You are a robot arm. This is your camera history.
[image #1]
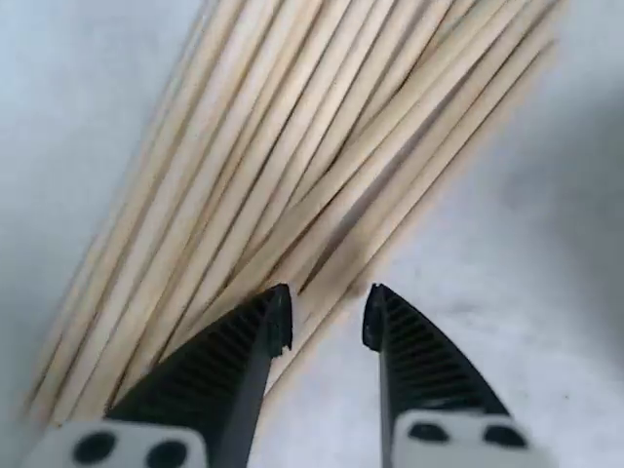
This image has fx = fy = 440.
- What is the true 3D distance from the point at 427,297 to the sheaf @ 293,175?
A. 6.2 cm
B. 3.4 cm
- A. 6.2 cm
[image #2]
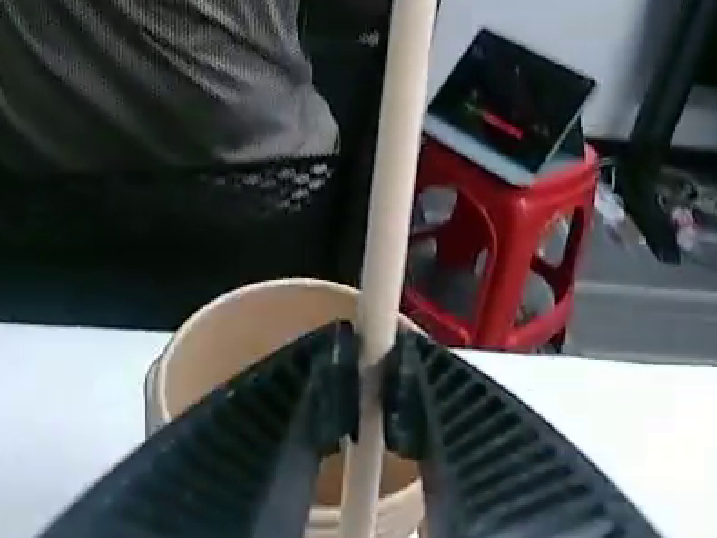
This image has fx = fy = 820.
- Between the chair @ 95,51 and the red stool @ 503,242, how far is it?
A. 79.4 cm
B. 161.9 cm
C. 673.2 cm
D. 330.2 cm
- A. 79.4 cm
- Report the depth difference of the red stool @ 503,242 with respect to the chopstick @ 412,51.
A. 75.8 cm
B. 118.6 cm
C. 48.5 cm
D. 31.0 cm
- B. 118.6 cm
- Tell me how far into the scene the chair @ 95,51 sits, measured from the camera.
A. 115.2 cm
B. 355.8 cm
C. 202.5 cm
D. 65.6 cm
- D. 65.6 cm
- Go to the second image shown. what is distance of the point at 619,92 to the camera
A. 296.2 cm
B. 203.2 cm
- B. 203.2 cm
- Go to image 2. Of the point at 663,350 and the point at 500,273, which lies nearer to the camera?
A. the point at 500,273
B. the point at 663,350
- A. the point at 500,273
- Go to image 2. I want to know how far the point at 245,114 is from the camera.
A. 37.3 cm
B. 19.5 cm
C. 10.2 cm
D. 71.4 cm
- D. 71.4 cm
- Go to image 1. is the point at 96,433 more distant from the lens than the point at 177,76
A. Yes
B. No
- B. No
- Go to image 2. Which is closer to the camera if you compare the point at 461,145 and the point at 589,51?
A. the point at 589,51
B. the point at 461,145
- B. the point at 461,145
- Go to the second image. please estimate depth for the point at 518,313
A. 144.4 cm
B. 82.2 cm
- A. 144.4 cm
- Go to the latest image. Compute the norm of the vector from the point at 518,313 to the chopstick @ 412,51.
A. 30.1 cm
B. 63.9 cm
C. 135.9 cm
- C. 135.9 cm
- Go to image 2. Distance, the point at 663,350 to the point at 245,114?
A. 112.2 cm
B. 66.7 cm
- A. 112.2 cm
